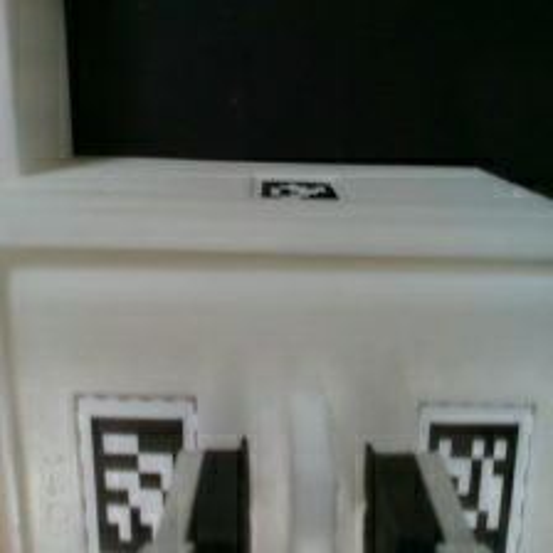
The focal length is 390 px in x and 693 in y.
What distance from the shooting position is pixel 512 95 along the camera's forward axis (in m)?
0.132

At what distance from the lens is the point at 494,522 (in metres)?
0.088

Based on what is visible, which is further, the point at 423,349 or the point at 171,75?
the point at 171,75

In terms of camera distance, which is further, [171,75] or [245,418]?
[171,75]

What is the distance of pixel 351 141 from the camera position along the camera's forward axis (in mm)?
132

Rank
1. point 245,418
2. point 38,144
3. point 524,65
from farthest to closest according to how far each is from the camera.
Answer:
point 524,65 > point 38,144 > point 245,418

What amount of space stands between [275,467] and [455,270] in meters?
0.043

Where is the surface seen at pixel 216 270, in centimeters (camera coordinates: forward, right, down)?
(7.8, -1.3, 0.0)

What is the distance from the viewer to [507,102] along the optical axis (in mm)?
132

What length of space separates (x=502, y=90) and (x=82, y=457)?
5.41 inches

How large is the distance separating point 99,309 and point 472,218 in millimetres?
79

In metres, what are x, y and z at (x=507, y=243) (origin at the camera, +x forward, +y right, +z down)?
(0.079, 0.046, -0.003)

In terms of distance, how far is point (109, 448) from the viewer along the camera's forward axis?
0.257 feet

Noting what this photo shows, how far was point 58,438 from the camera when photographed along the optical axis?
0.081 meters

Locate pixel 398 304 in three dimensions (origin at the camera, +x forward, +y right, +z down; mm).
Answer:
(80, 24, 4)

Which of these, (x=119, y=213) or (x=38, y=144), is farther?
(x=38, y=144)

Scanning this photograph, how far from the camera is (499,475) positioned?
0.086 m

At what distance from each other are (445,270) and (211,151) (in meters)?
0.080

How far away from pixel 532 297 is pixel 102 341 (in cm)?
8.8

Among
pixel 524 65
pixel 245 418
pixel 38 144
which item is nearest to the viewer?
pixel 245 418

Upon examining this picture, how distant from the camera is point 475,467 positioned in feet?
0.281

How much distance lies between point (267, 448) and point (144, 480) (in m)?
0.026

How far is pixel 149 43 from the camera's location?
12.5cm
